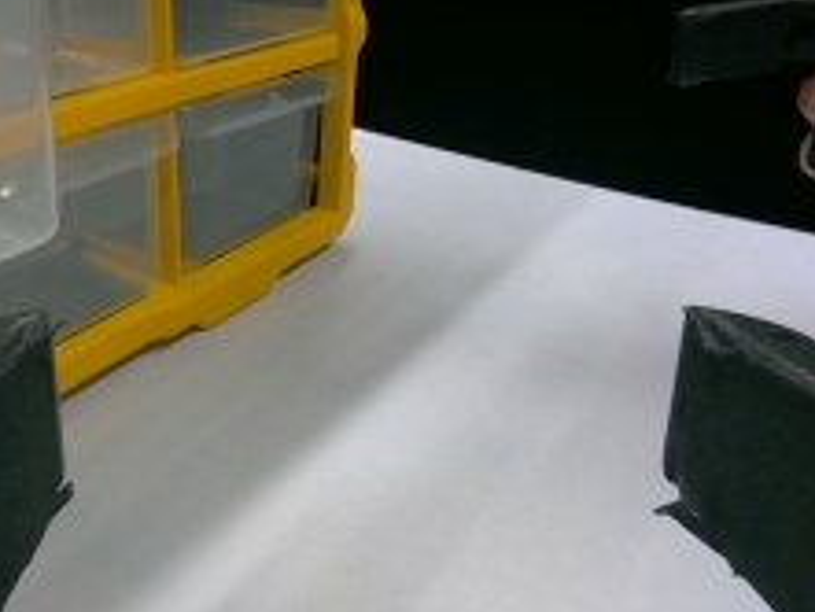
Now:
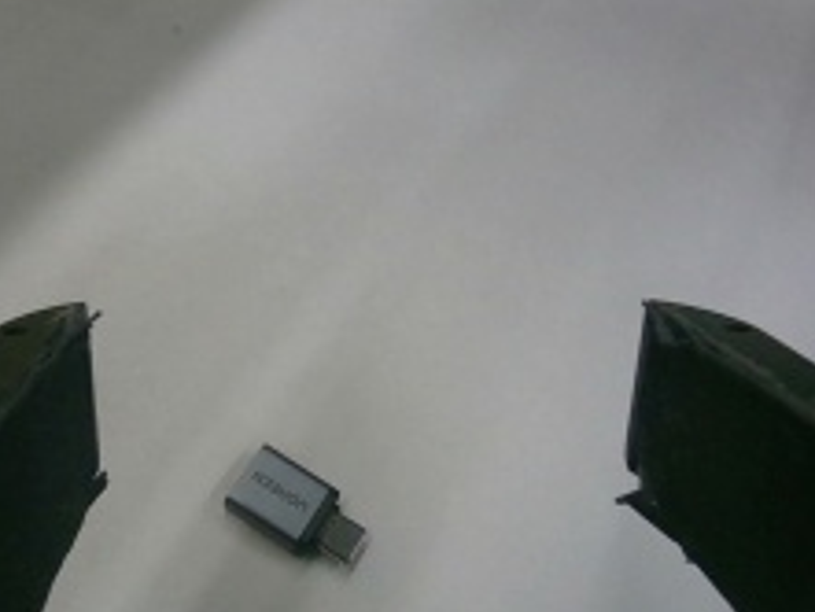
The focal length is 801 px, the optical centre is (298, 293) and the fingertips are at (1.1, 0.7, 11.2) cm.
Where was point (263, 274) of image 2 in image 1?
[417, 536]
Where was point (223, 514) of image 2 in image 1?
out of view
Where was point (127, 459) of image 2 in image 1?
out of view
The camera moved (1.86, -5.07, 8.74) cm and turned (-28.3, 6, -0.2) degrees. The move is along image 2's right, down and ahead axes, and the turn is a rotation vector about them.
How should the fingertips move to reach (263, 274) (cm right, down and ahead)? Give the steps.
Match in image 1: (417, 536)
Lens distortion: small
Corrected for the turn = (417, 536) rotated by (28.3, -6, 0.2) degrees = (329, 131)
Parallax in y = 131 - 274 = -143 px
Pixels from centre = 131 - 293 = -162 px
Depth = (focal length · move down - pixels from centre · move ahead) / parallax = (801 · (-5.07) - (-162) · 8.74) / (-143) = (-4061.07 - (-1415.88)) / (-143) = -2645.19 / (-143) = 18.5 cm
Right of the camera = (x - centre x) · depth / focal length = (263 - 298) · 18.5 / 801 = -0.8 cm
Down from the camera = (y - centre y) · depth / focal length = (274 - 293) · 18.5 / 801 = -0.4 cm
From the fingertips = (right, down, depth) - fingertips = (-0.8, -0.4, 18.5) - (1.1, 0.7, 11.2) = (-1.9, -1.1, 7.3) cm
Between the fingers? no
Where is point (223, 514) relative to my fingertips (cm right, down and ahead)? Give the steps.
Match in image 1: out of view, so can't triangulate
Estimated depth ≈ 15.5 cm
Right of the camera = (x - centre x) · depth / focal length = (223 - 298) · 15.5 / 801 = -1.5 cm
Down from the camera = (y - centre y) · depth / focal length = (514 - 293) · 15.5 / 801 = 4.3 cm
From the fingertips = (right, down, depth) - fingertips = (-1.5, 4.3, 15.5) - (1.1, 0.7, 11.2) = (-2.6, 3.6, 4.3) cm
Between the fingers? no
